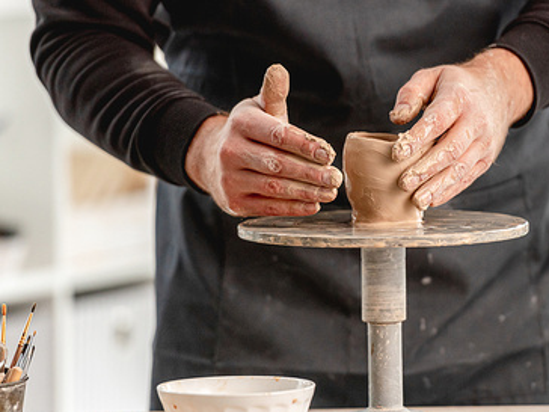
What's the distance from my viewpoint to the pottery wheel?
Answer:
approximately 153 cm
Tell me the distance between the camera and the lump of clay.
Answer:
approximately 155 cm
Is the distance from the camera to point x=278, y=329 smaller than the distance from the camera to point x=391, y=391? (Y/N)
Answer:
N
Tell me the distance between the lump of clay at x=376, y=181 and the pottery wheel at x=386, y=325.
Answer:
approximately 14 cm
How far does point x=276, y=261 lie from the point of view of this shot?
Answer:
approximately 180 cm
